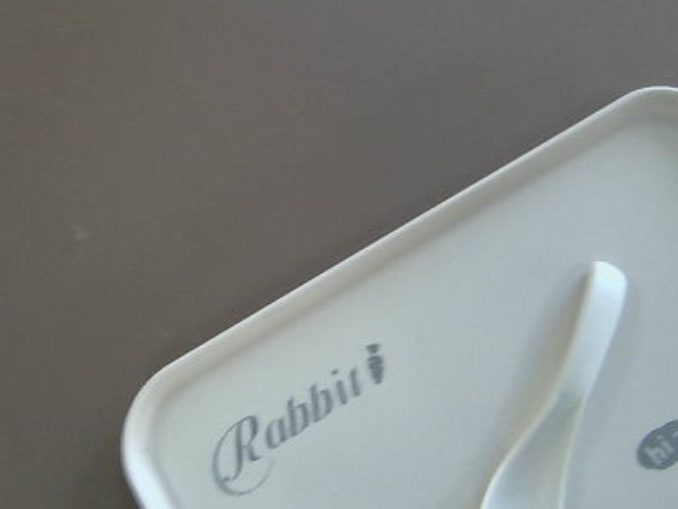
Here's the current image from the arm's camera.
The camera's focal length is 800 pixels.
What's the range from the camera to pixel <405, 160>?
I'd say 372mm.
closer to camera: pixel <603, 200> or pixel <14, 496>?
That would be pixel <14, 496>.
From where this photo was taken, how far away is pixel <221, 184>?
It's 360mm away.
depth from camera for pixel <145, 275>
Roughly 349mm from the viewpoint.
I want to know how far pixel <603, 200> is from pixel <14, 496>.
I'd say 289mm.
